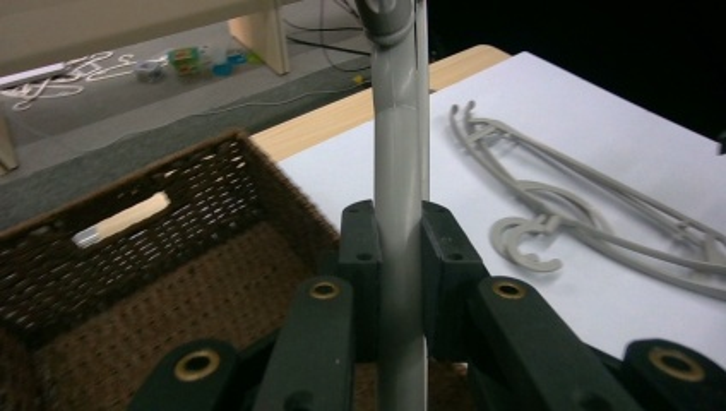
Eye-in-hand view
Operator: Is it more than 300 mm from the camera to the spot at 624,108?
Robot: Yes
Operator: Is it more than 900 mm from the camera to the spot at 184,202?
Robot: No
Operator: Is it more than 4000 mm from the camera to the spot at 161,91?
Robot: No
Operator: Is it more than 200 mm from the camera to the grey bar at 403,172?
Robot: No
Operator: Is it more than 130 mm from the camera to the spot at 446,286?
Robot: No
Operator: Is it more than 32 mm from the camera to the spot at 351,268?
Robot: Yes
